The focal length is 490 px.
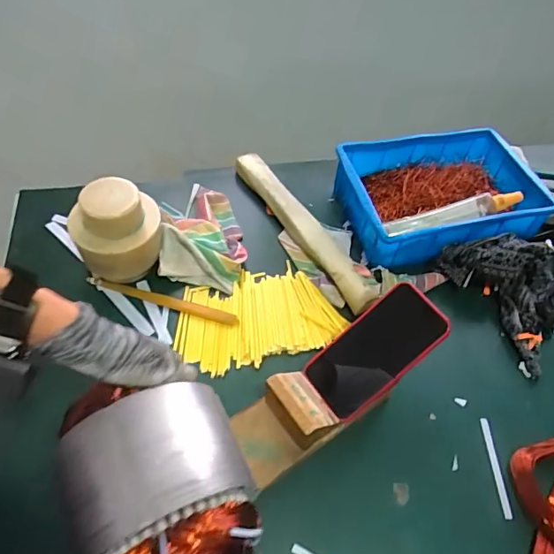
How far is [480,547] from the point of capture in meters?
0.507

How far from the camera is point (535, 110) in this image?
1730mm

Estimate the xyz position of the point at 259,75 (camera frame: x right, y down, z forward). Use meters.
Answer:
(-0.056, -0.629, 1.535)

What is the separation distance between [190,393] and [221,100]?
4.380ft

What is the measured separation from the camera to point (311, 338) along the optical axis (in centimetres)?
63.2

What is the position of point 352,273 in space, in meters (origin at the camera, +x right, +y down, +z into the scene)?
(0.102, -0.005, 0.670)

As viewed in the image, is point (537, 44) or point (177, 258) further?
point (537, 44)

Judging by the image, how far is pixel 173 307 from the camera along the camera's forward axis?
2.126 feet

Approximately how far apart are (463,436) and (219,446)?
31.5 centimetres

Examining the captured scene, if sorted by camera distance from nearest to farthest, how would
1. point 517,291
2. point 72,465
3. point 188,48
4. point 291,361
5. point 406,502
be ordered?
point 72,465, point 406,502, point 291,361, point 517,291, point 188,48

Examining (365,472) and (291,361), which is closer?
(365,472)

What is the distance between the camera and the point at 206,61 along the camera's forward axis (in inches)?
57.29

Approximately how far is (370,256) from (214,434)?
0.374m

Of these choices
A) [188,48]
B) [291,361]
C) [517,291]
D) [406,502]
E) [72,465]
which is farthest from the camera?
[188,48]

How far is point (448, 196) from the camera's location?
2.472ft

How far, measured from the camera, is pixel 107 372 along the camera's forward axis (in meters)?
0.403

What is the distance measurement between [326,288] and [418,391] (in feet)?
0.586

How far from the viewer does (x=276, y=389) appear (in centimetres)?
52.7

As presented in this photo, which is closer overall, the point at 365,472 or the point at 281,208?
the point at 365,472

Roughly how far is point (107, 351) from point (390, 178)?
54.3 cm

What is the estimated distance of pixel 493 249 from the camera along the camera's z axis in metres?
0.669

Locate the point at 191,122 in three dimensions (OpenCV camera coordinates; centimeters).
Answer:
(-27.0, -48.8, 155.0)

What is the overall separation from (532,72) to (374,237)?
4.251 feet
